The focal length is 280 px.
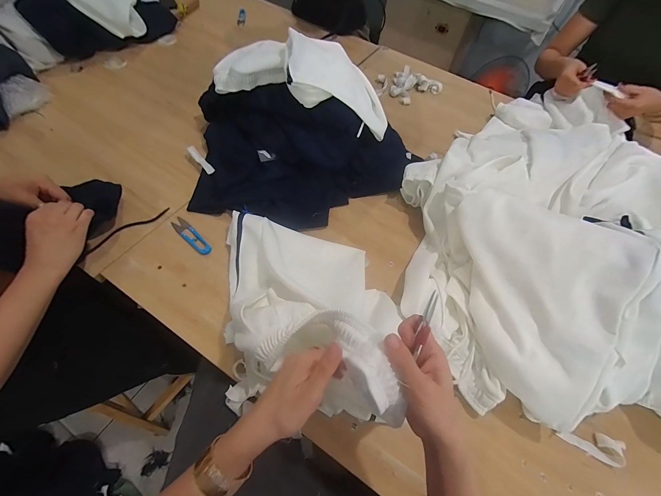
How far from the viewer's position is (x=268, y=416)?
27.3 cm

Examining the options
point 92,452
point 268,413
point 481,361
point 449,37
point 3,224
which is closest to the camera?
point 268,413

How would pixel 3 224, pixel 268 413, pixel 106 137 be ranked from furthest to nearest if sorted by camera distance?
1. pixel 106 137
2. pixel 3 224
3. pixel 268 413

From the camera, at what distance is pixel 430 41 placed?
5.684 feet

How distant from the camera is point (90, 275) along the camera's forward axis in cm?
52.6

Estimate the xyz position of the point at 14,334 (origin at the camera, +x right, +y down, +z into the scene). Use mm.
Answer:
(-413, 114, 367)

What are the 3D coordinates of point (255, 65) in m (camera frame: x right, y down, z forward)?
(-0.157, -0.382, 0.588)

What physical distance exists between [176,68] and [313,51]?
591 mm

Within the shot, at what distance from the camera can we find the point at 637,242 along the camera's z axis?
0.40m

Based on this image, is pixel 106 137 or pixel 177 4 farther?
pixel 177 4

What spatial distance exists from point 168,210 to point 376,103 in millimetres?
533

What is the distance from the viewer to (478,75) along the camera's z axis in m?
1.79

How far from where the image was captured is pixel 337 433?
0.43 meters

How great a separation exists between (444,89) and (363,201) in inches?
22.71

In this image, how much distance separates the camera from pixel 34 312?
396 millimetres

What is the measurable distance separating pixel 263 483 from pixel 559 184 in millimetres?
727

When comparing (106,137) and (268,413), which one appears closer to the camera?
(268,413)

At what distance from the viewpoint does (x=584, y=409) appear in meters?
0.39

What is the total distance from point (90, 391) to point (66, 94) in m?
0.78

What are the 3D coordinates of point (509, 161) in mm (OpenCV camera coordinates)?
(362, -175, 566)

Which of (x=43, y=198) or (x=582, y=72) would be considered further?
(x=582, y=72)

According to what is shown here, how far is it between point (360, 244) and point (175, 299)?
382mm

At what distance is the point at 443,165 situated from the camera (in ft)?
1.96
